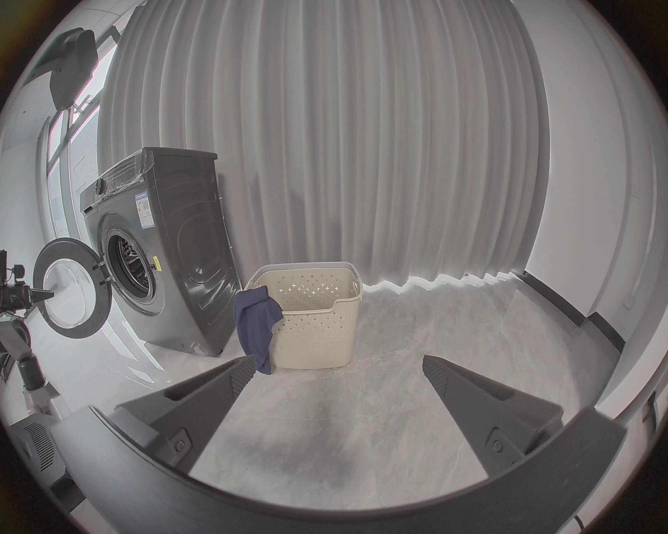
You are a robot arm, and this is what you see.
What's the camera's distance to the spot at pixel (388, 330), in cm? Return JSON. Answer: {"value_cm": 84.7}
Along the camera's depth axis, how much farther is the spot at pixel (253, 204) than the spot at pixel (286, 314), in cm? Return JSON. Answer: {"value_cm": 43.1}
In this photo, does the spot at pixel (419, 278) lie less than 50 cm from the point the shot was taken from? Return JSON. Answer: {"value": false}
Is it the case that the spot at pixel (402, 256) is closer to the camera than the spot at pixel (227, 352)? Return JSON. Answer: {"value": false}
What's the range from the camera to the spot at pixel (198, 296), in cm? Return JSON. Answer: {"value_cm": 59.4}
